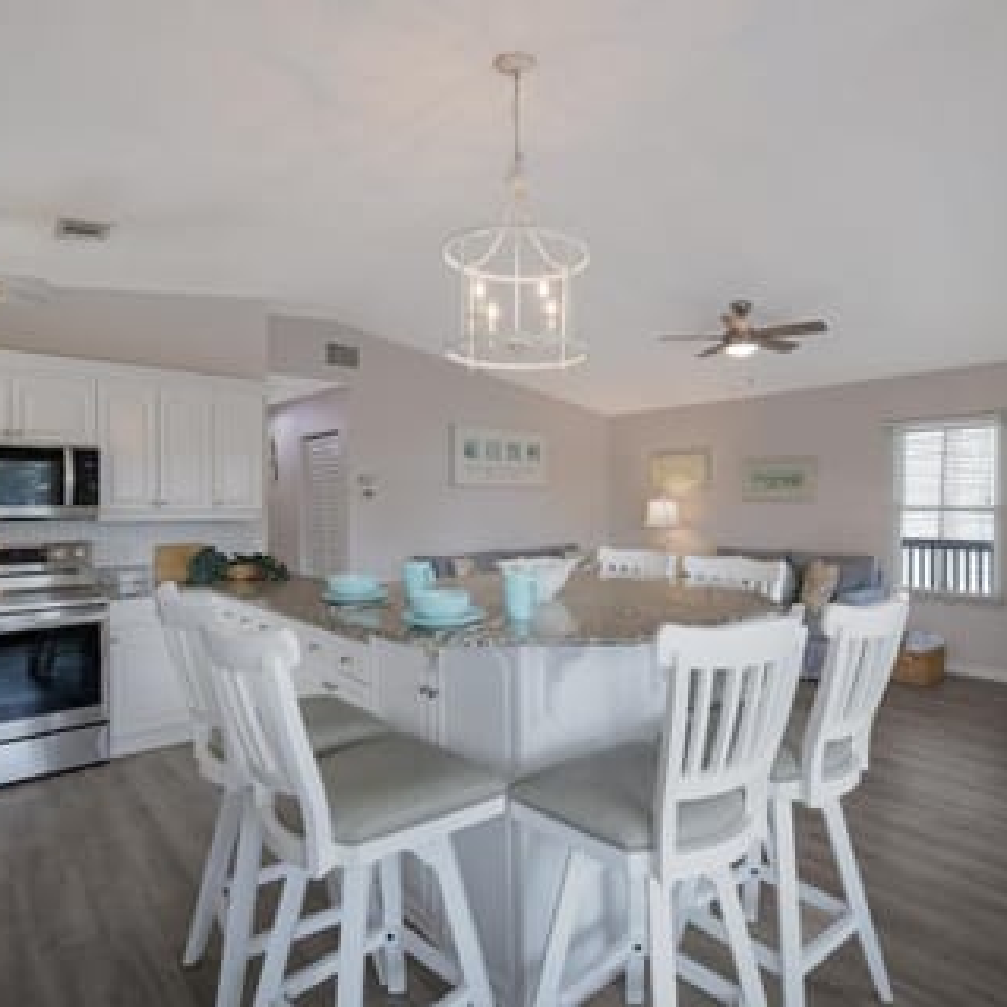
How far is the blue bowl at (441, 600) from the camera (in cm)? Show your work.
Edge pixels: (410, 602), (471, 602)
Physical span ≈ 17.2 cm
Span in pixels = 471 − 410 = 61 px
Focal length ≈ 710 px
Distance from the camera = focal length × physical span ÷ span in pixels = 710 × 17.2 ÷ 61 = 200.2 cm
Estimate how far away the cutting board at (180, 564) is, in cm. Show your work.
Edge pixels: (153, 548), (203, 548)
Physical span ≈ 25.1 cm
Span in pixels = 203 − 153 = 50 px
Distance from the camera = focal length × physical span ÷ span in pixels = 710 × 25.1 ÷ 50 = 356.4 cm
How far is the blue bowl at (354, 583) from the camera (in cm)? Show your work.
Edge pixels: (326, 585), (381, 584)
Physical span ≈ 19.1 cm
Span in pixels = √((381 − 326)² + (585 − 584)²) = 55 px
Distance from the camera = focal length × physical span ÷ span in pixels = 710 × 19.1 ÷ 55 = 246.6 cm
